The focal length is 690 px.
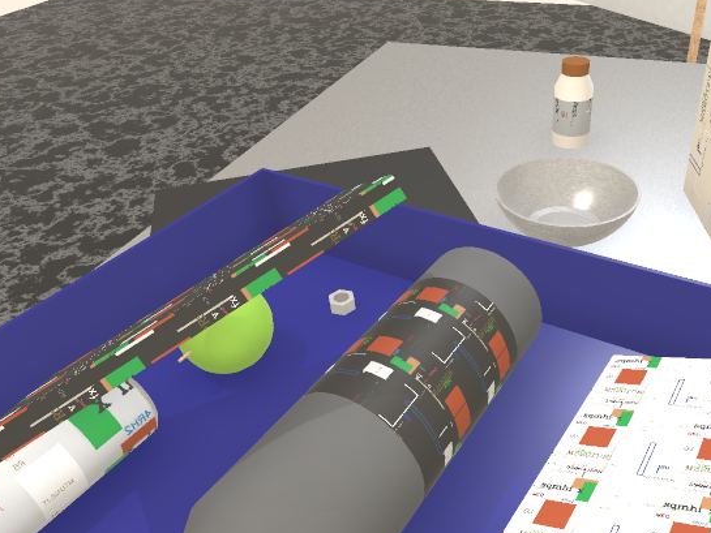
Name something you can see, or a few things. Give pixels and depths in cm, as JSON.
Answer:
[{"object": "bottle", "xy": [573, 104], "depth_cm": 73.4}, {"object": "nut", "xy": [342, 301], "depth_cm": 56.8}]

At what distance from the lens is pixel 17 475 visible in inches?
15.58

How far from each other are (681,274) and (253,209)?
37.5 cm

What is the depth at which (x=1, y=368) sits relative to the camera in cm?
47.4

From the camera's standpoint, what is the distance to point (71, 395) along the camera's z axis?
1.011ft

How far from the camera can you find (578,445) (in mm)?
368

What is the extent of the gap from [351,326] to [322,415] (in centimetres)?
19.6

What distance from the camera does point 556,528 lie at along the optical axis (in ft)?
1.04

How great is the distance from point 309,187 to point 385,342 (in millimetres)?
241

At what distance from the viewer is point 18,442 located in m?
0.31

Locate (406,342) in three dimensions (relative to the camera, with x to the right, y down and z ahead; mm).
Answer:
(29, 43, 385)

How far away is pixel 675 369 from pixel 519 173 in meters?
0.29

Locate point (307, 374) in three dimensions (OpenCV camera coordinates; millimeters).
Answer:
(-34, 78, 502)

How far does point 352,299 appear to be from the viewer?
0.55 m

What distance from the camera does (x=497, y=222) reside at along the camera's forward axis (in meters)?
0.65
